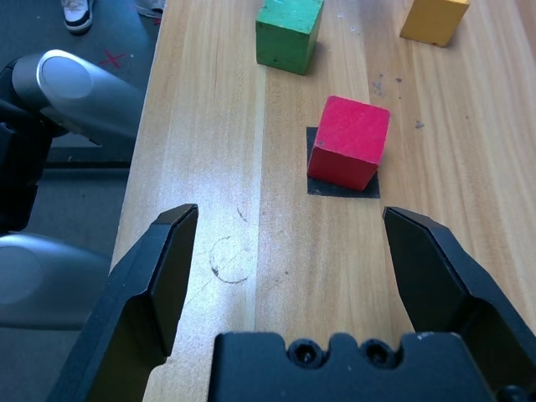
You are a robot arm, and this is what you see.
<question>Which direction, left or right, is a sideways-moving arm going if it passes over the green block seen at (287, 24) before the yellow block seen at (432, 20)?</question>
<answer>right</answer>
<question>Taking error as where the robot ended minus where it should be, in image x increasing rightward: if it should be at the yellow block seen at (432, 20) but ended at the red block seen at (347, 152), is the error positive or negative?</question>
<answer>negative</answer>
